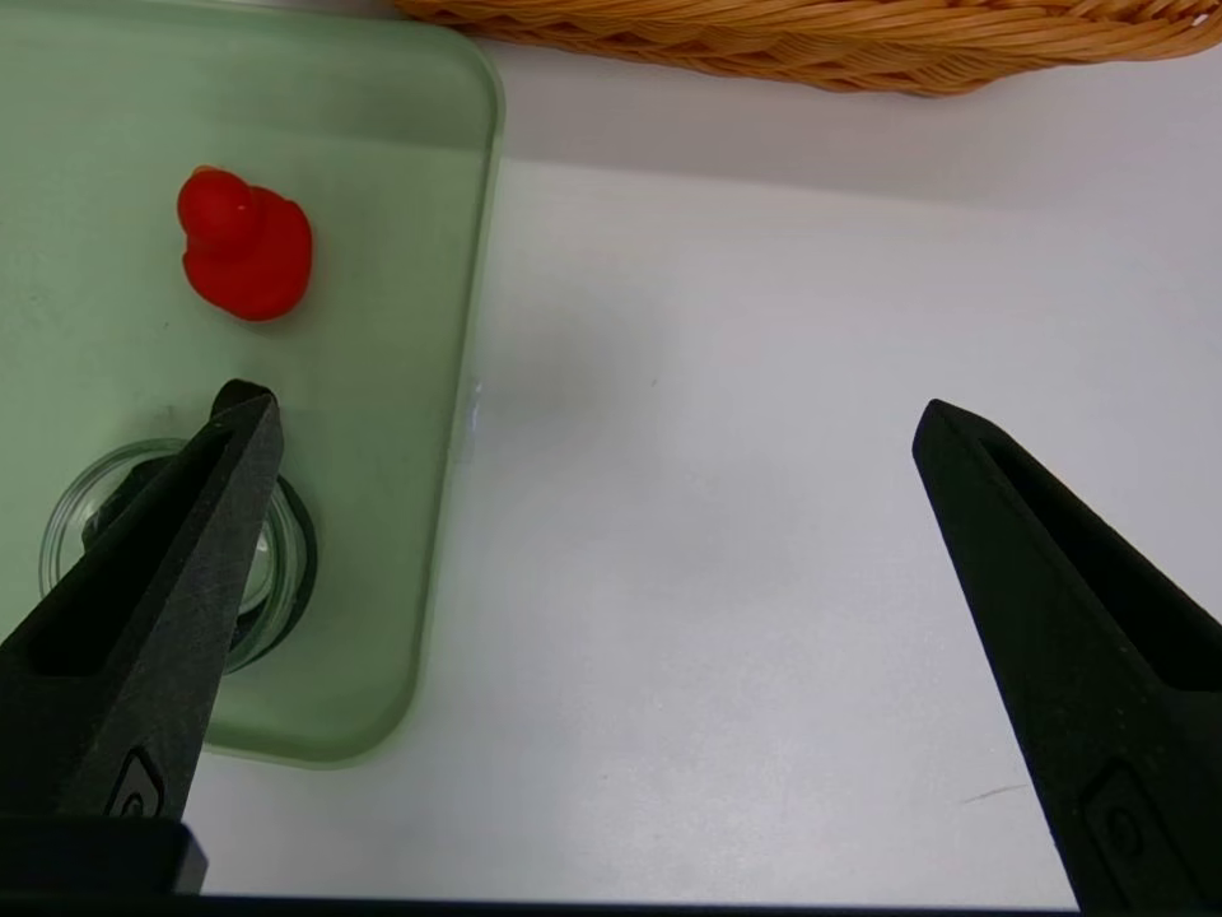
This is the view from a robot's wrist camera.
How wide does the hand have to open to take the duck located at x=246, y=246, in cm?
Roughly 4.5 centimeters
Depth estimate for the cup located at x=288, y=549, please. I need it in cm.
Roughly 25.4 centimeters
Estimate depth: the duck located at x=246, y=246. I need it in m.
Roughly 0.278 meters
